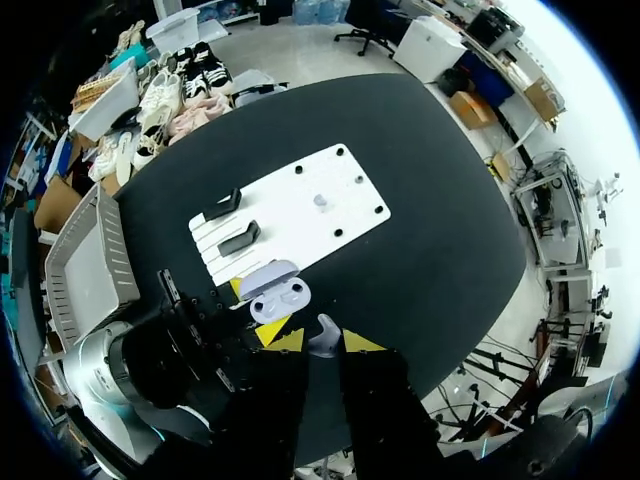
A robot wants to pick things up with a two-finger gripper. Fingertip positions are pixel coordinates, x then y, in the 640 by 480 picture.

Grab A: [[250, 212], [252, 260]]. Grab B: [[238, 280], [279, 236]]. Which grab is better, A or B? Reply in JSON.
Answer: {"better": "A", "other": "misses"}

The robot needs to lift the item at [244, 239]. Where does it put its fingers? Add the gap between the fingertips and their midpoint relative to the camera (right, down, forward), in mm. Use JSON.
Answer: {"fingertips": [[236, 230], [249, 254]], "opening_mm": 41, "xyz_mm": [-119, -12, 291]}

